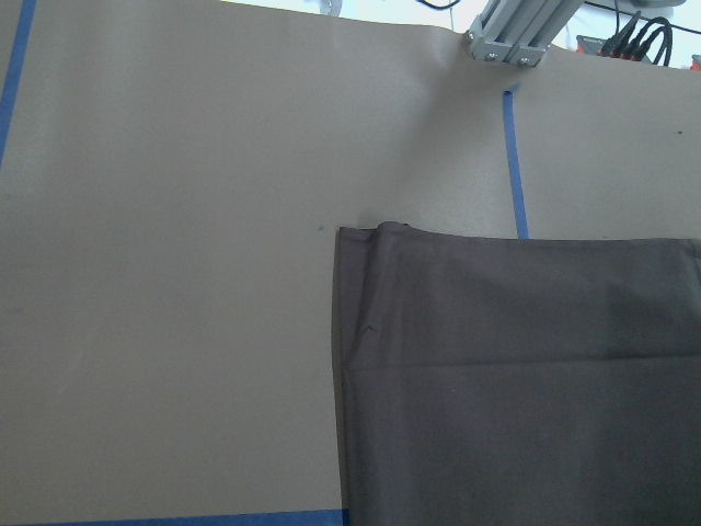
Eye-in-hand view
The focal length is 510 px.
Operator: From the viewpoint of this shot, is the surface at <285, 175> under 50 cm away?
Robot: yes
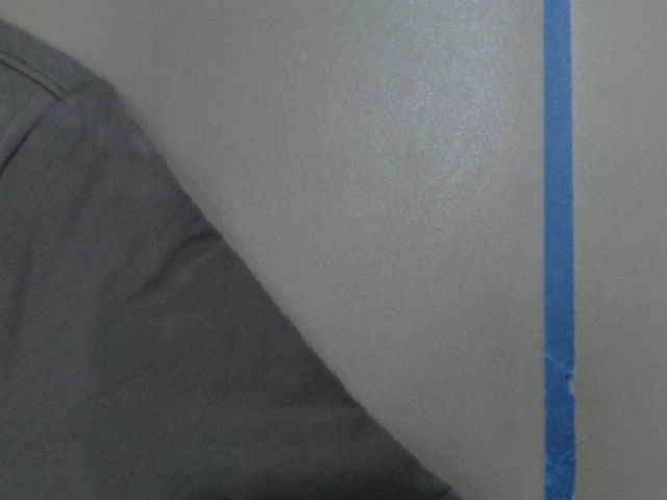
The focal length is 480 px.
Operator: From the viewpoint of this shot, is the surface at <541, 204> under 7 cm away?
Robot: no
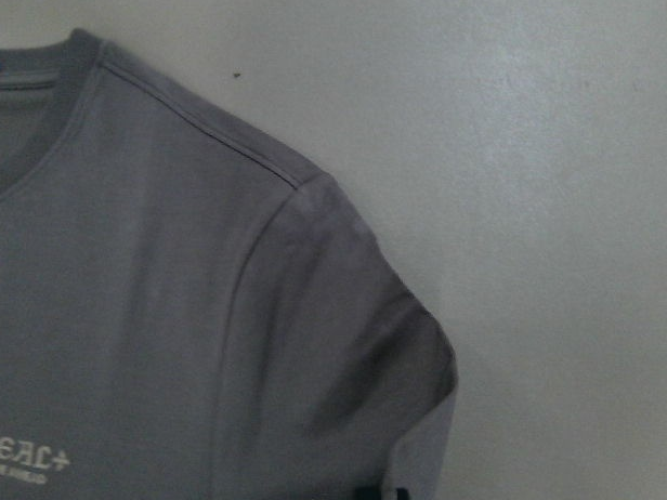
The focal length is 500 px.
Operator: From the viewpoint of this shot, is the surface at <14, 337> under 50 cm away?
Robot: yes
